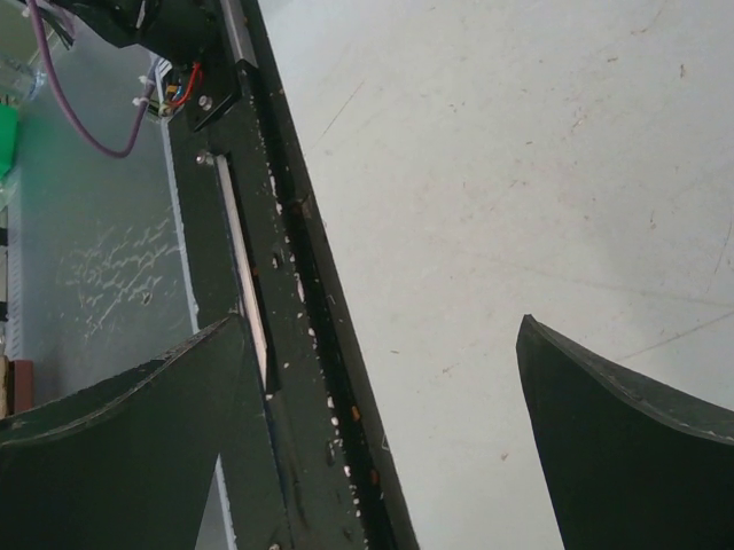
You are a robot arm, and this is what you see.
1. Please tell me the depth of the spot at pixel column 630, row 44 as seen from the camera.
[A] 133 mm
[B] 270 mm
B
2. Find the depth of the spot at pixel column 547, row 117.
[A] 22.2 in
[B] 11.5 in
B
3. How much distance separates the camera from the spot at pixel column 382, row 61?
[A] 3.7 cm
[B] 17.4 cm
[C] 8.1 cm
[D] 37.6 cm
D
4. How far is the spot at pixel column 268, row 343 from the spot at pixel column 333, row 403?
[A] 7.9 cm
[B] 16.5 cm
A
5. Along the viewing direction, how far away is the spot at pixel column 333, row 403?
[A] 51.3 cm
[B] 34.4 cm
B
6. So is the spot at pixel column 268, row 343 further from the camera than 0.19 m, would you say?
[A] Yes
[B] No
A
